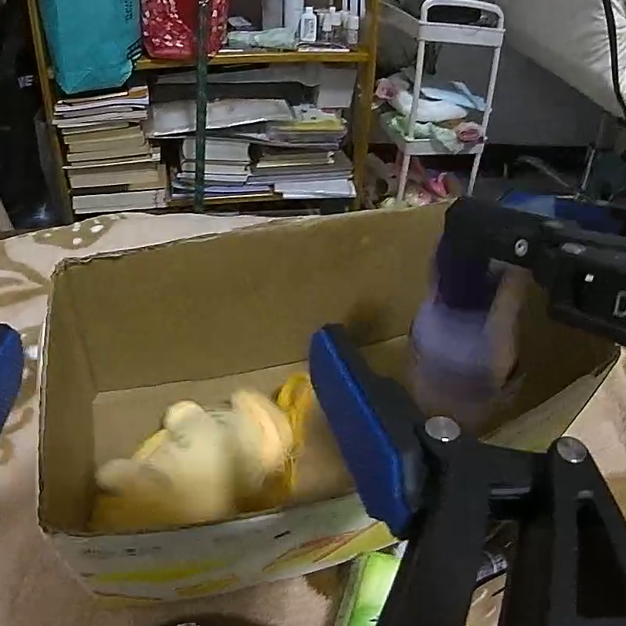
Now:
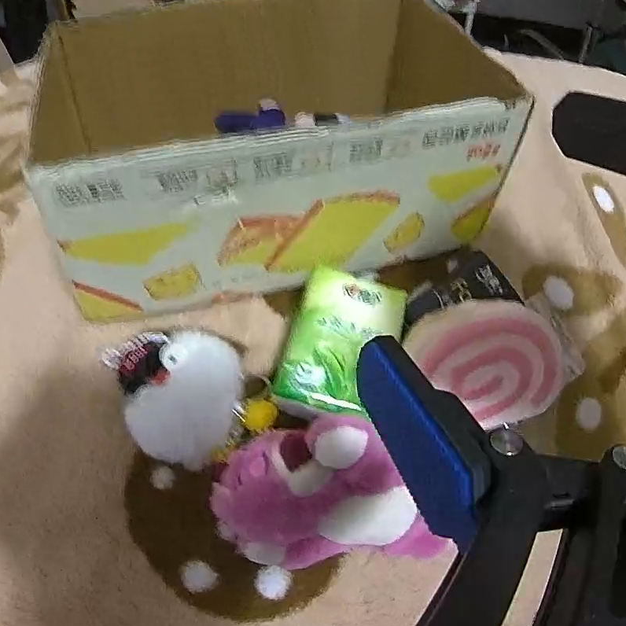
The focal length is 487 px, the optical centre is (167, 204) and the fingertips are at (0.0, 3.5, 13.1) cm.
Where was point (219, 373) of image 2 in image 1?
out of view
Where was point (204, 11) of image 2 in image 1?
[235, 242]
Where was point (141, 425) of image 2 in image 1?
out of view
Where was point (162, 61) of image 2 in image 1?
[189, 302]
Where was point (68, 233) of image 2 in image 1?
[93, 570]
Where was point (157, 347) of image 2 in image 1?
out of view
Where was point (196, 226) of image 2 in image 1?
[241, 557]
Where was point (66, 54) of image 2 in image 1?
[74, 299]
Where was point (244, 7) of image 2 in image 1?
[280, 235]
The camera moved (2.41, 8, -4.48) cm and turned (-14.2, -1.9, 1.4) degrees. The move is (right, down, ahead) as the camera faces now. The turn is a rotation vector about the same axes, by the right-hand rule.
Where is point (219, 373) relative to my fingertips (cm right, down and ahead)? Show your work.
Same point in image 1: out of view, so can't triangulate
Depth by eye ≈ 20.5 cm
Right of the camera ≈ 2.3 cm
Down from the camera ≈ 7.5 cm
Offset = (right, down, depth) - fingertips = (2.3, 7.5, 20.5) - (0.0, 3.5, 13.1) = (2.3, 4.0, 7.4) cm
Between the fingers? no
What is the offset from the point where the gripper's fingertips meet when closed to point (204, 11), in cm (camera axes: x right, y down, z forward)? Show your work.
Same point in image 1: (235, 242)
Lens distortion: too large to triangulate
Depth by eye ≈ 28.6 cm
Right of the camera ≈ 2.3 cm
Down from the camera ≈ -12.0 cm
Offset = (right, down, depth) - fingertips = (2.3, -12.0, 28.6) - (0.0, 3.5, 13.1) = (2.3, -15.5, 15.5) cm
Between the fingers? no
